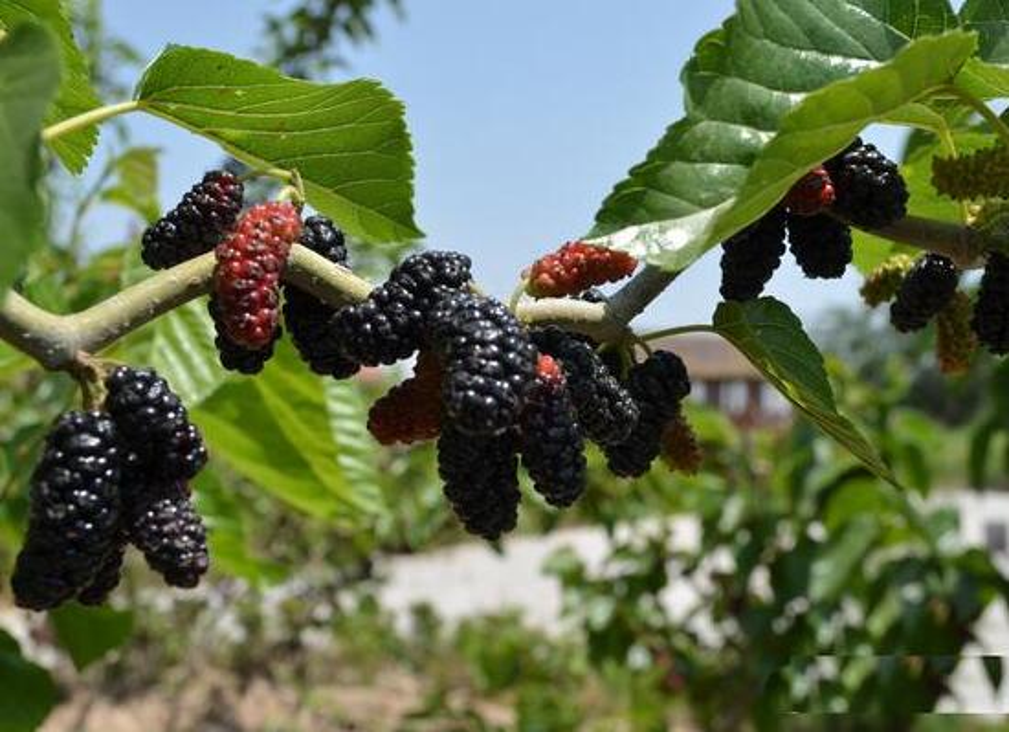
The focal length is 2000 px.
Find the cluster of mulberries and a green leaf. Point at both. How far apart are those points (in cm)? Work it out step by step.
Cluster of mulberries: at (112, 496), depth ≈ 26.8 cm
Green leaf: at (296, 134), depth ≈ 32.2 cm
Gap in the image plane ≈ 5.8 cm
Depth gap = 32.2 − 26.8 = 5.4 cm
Total distance = √(gap in the image plane² + depth gap²) = √(5.8² + 5.4²) = 7.9 cm
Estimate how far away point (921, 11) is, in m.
0.300
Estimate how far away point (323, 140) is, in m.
0.323
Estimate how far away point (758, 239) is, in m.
0.309
